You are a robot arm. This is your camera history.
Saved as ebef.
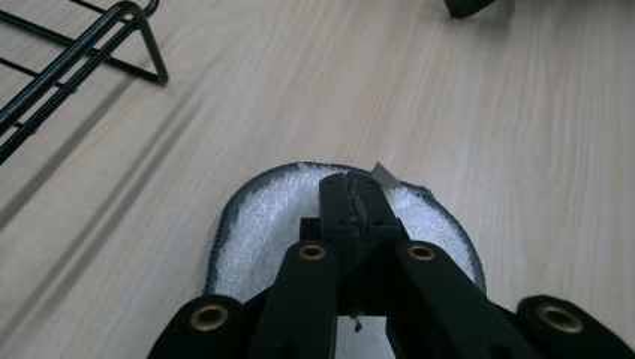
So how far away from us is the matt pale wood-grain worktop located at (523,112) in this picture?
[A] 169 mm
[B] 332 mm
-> A
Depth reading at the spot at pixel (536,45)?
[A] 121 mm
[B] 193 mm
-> B
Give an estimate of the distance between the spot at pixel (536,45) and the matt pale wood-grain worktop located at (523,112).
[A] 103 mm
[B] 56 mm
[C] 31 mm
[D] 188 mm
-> B
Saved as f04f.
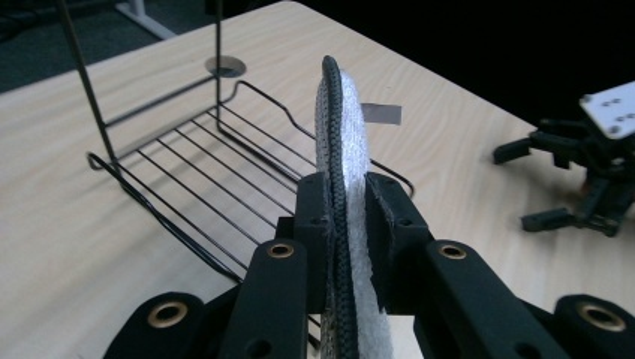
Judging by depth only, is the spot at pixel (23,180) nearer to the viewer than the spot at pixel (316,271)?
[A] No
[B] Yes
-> A
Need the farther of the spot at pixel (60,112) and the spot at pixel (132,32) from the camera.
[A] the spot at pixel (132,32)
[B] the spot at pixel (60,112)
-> A
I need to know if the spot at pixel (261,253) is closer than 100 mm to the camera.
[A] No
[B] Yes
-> B
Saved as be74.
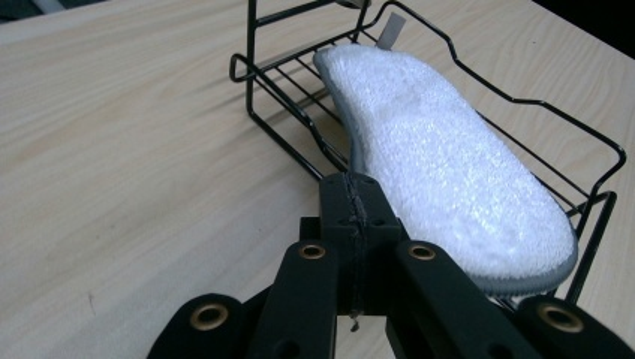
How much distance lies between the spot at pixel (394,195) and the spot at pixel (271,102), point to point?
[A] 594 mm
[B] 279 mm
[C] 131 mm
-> C
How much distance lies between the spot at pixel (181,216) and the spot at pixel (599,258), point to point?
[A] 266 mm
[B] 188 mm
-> A
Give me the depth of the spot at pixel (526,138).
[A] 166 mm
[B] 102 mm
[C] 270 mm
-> C
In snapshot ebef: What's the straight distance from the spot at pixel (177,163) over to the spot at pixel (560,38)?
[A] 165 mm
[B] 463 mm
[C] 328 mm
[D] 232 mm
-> D
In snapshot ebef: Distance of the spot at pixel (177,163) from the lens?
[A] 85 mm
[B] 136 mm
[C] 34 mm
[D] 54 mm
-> B
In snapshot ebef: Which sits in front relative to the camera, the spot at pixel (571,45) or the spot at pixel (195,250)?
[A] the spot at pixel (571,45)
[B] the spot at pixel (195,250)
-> B
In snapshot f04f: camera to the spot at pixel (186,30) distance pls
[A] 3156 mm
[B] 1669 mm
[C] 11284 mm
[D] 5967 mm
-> B
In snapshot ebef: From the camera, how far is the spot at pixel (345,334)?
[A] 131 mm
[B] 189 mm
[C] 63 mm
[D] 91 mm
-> D
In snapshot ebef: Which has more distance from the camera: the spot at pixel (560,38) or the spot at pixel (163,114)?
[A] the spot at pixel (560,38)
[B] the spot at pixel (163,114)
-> A
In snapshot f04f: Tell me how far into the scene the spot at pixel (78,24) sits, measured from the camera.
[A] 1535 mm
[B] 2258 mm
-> A
